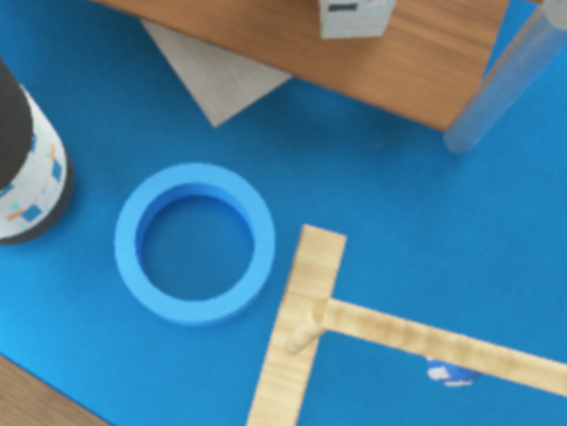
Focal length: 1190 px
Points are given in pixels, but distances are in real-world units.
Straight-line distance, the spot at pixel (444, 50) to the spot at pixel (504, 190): 10.5 cm.
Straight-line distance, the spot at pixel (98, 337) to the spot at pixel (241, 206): 13.0 cm.
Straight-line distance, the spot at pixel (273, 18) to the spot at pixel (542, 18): 30.4 cm.
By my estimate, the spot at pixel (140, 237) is 78.5 cm from the camera.
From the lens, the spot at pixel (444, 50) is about 81.6 cm away.
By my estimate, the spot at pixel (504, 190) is 81.2 cm from the camera.
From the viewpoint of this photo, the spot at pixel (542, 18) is 54.3 cm away.
